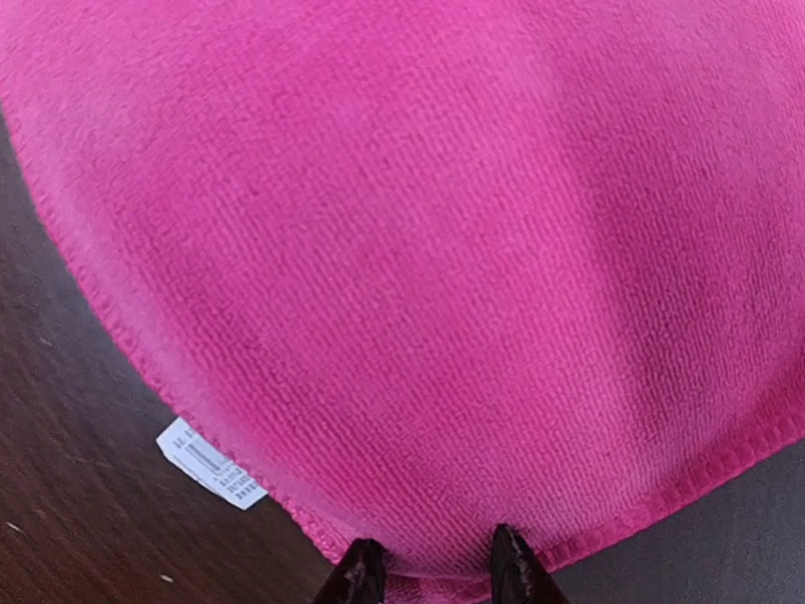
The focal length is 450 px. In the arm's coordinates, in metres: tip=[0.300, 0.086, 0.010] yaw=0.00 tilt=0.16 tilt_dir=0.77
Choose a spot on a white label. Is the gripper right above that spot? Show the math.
White label: at (181, 445)
Going straight down, the gripper lands at: (439, 558)
Error right in the image ~ -0.053 m
Error up in the image ~ 0.031 m
Image right, in the arm's axes = (cos(yaw), sin(yaw)) = (cos(0.00), sin(0.00)) = (1.000, 0.000)
Image up, in the arm's axes = (-sin(yaw), cos(yaw)) = (0.000, 1.000)
Move = error right * image right + error up * image up = -0.053 * (1.000, 0.000) + 0.031 * (0.000, 1.000) = (-0.053, 0.031) m
New position = tip + move = (0.300, 0.086) + (-0.053, 0.031) = (0.247, 0.117) m
Distance to move = sqrt((-0.053)**2 + 0.031**2) = 0.061 m
Lined up (within 0.02 m)? 0.061 >= 0.02, so no
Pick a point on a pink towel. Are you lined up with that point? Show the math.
Pink towel: at (471, 265)
Going straight down, the gripper lands at: (439, 558)
Error right in the image ~ 0.006 m
Error up in the image ~ 0.066 m
Image right, in the arm's axes = (cos(yaw), sin(yaw)) = (cos(0.00), sin(0.00)) = (1.000, 0.000)
Image up, in the arm's axes = (-sin(yaw), cos(yaw)) = (0.000, 1.000)
Move = error right * image right + error up * image up = 0.006 * (1.000, 0.000) + 0.066 * (0.000, 1.000) = (0.006, 0.066) m
New position = tip + move = (0.300, 0.086) + (0.006, 0.066) = (0.306, 0.152) m
Distance to move = sqrt(0.006**2 + 0.066**2) = 0.066 m
Lined up (within 0.02 m)? 0.066 >= 0.02, so no
